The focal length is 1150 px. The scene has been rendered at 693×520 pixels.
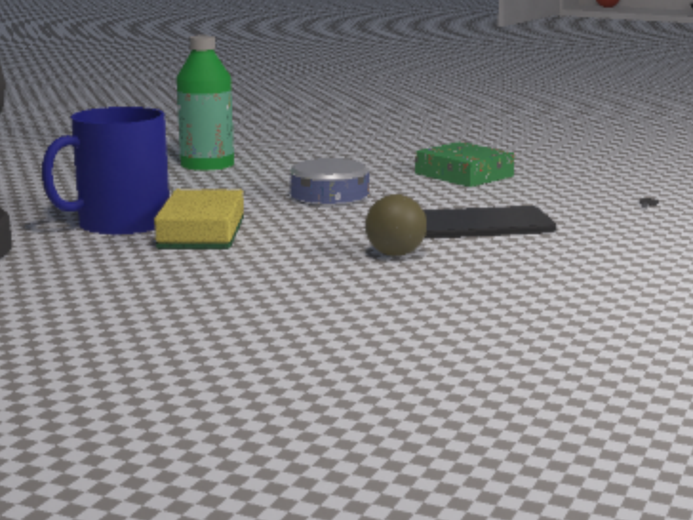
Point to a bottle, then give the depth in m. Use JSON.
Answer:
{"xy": [204, 109], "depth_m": 1.349}

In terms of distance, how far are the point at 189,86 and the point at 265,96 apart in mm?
506

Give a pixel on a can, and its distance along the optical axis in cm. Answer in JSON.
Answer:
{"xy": [330, 181], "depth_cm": 120.4}

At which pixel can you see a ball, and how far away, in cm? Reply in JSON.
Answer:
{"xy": [396, 225], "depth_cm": 102.3}

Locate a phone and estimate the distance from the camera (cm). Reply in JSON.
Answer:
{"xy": [488, 221], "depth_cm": 113.1}

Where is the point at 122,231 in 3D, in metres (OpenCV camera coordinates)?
(-0.214, -0.028, 1.126)

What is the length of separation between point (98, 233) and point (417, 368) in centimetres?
44.2

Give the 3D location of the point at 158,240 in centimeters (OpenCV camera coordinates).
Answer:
(-17.3, -1.8, 107.9)

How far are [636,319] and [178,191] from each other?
1.612 ft

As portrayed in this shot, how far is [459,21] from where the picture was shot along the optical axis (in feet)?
9.315

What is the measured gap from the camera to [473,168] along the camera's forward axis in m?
1.285

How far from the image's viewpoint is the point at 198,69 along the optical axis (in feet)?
4.405

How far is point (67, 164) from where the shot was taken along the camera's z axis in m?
1.403

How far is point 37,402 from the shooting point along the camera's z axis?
770 mm

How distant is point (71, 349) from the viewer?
856 mm

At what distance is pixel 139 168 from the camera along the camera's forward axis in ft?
3.655

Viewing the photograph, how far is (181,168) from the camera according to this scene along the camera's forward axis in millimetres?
1382
